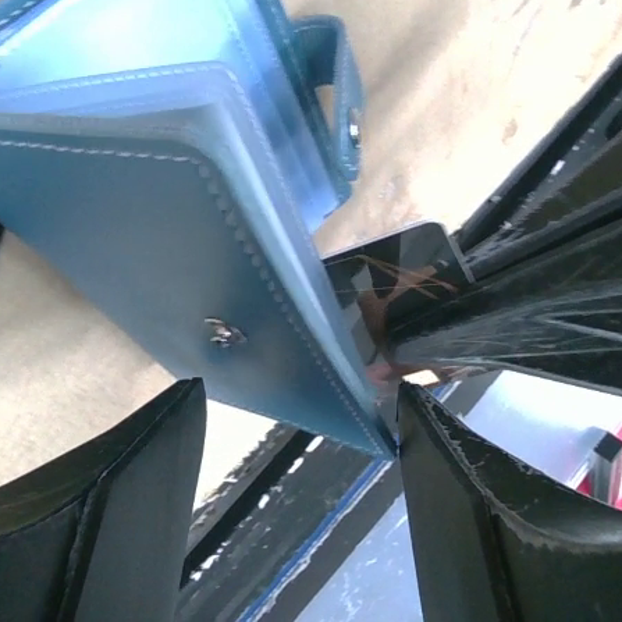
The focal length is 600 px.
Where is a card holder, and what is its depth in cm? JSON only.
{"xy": [146, 149], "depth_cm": 7.4}
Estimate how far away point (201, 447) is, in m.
0.132
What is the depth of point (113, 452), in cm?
9.4
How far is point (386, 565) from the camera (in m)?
0.391
